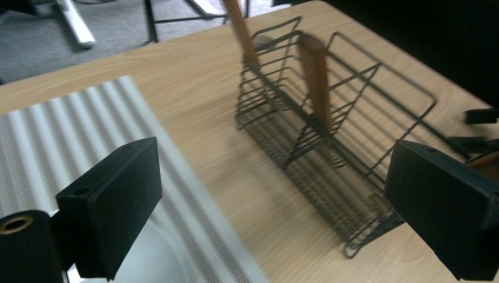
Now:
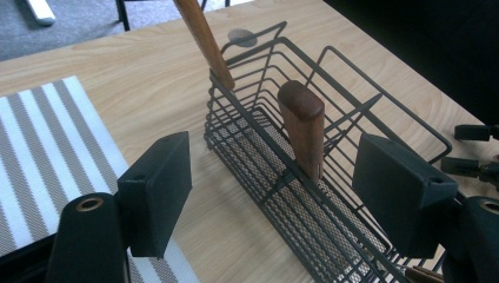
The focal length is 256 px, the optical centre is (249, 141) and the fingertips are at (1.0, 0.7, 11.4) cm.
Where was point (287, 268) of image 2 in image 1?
[309, 224]
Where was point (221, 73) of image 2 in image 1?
[251, 56]
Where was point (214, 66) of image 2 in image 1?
[246, 50]
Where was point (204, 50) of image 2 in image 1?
[239, 34]
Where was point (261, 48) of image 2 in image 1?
[282, 39]
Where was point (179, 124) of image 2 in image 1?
[213, 111]
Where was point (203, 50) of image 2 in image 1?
[238, 34]
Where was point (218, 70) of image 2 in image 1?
[249, 53]
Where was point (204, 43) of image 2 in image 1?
[238, 28]
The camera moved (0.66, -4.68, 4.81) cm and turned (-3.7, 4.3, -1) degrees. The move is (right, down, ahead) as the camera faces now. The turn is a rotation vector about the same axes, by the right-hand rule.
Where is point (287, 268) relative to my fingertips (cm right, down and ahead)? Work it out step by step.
Match in image 1: (309, 224)
Lens distortion: small
Corrected for the turn = (309, 224) rotated by (3.7, -4.3, 1) degrees = (287, 206)
Shift in y = 206 - 268 = -62 px
Pixels from centre = 206 - 141 = 65 px
Depth = (focal length · move down - pixels from centre · move ahead) / shift = (256 · (-4.68) - 65 · 4.81) / (-62) = (-1198.08 - 312.65) / (-62) = -1510.73 / (-62) = 24.4 cm
Right of the camera = (x - centre x) · depth / focal length = (287 - 249) · 24.4 / 256 = 3.6 cm
Down from the camera = (y - centre y) · depth / focal length = (268 - 141) · 24.4 / 256 = 12.1 cm
From the fingertips = (right, down, depth) - fingertips = (3.6, 12.1, 24.4) - (1.0, 0.7, 11.4) = (2.6, 11.4, 13.0) cm
Between the fingers? no
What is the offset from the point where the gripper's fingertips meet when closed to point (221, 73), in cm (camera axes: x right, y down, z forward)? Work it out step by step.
Match in image 1: (251, 56)
Lens distortion: small
Corrected for the turn = (251, 56) rotated by (3.7, -4.3, 1) degrees = (233, 37)
Shift in y = 37 - 73 = -36 px
Pixels from centre = 37 - 141 = -104 px
Depth = (focal length · move down - pixels from centre · move ahead) / shift = (256 · (-4.68) - (-104) · 4.81) / (-36) = (-1198.08 - (-500.24)) / (-36) = -697.84 / (-36) = 19.4 cm
Right of the camera = (x - centre x) · depth / focal length = (221 - 249) · 19.4 / 256 = -2.1 cm
Down from the camera = (y - centre y) · depth / focal length = (73 - 141) · 19.4 / 256 = -5.2 cm
From the fingertips = (right, down, depth) - fingertips = (-2.1, -5.2, 19.4) - (1.0, 0.7, 11.4) = (-3.1, -5.9, 8.0) cm
Between the fingers? no
